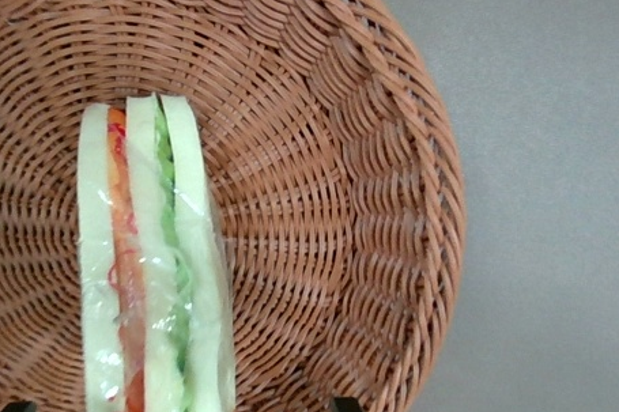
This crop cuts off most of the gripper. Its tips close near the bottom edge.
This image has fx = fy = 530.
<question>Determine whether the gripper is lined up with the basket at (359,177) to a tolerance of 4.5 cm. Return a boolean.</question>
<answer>false</answer>
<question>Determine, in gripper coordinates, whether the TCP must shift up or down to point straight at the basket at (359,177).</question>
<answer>up</answer>
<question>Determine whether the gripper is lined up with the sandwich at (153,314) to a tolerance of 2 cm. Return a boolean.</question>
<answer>false</answer>
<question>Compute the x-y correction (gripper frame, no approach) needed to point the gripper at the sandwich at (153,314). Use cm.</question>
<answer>left by 2.1 cm, up by 2.5 cm</answer>
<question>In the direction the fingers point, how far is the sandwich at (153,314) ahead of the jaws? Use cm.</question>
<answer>1.4 cm</answer>
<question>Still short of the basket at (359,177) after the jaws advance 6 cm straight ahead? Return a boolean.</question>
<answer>true</answer>
